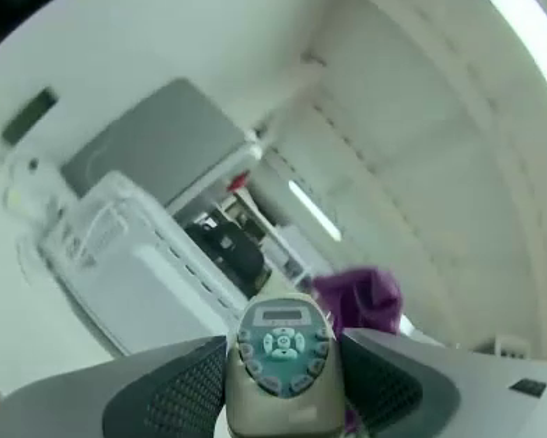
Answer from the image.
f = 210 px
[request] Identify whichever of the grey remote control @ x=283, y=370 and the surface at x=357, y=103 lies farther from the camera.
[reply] The surface at x=357, y=103.
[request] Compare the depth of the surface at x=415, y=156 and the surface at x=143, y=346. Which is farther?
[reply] The surface at x=415, y=156.
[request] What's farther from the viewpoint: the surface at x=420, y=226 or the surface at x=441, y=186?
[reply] The surface at x=420, y=226.
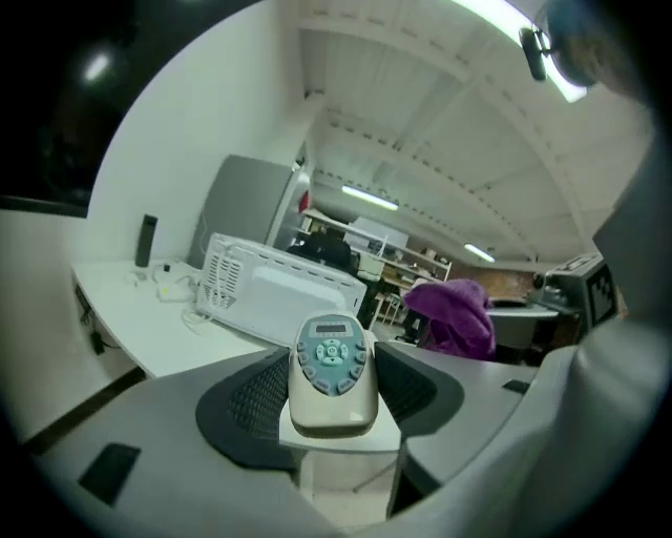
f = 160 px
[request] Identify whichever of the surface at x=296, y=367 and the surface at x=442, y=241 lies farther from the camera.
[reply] The surface at x=442, y=241.
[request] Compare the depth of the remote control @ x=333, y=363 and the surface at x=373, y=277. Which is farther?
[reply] The surface at x=373, y=277.
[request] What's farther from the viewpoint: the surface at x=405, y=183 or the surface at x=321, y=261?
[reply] The surface at x=405, y=183.
